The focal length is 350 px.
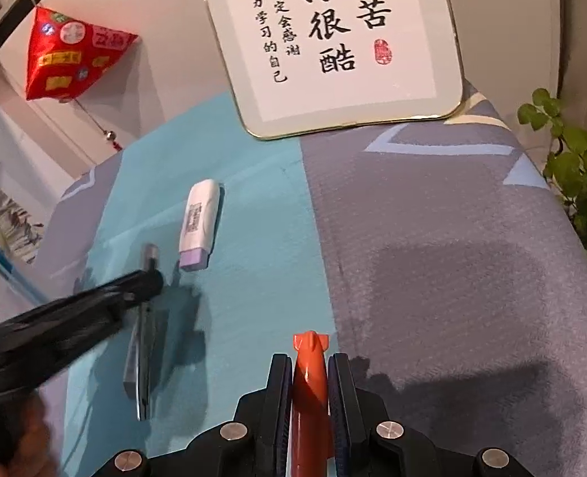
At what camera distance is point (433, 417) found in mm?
136

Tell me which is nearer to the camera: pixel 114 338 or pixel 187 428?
pixel 187 428

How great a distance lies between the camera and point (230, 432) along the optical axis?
0.07 m

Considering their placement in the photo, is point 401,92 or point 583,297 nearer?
point 583,297

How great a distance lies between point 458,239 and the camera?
183mm

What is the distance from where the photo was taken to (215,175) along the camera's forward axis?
0.31m

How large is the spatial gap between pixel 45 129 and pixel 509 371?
34.10 inches

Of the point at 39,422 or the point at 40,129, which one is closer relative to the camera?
the point at 39,422

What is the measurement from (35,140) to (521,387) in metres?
0.85

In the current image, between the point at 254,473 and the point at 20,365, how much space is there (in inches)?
3.98

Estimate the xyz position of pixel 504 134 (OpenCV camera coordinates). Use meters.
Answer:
(0.151, -0.080, 0.211)

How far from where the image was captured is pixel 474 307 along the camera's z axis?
0.519 feet

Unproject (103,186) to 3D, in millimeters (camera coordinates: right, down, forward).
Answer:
(-259, -77, 422)

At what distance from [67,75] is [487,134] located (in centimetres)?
57.3

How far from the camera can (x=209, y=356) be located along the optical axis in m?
0.21

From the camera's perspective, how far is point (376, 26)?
0.22m

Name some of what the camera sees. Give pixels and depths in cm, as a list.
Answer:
- framed calligraphy board (327, 13): 22.6 cm
- short glossy orange marker-shaped stick (309, 413): 10.8 cm

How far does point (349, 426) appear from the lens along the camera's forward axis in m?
0.08
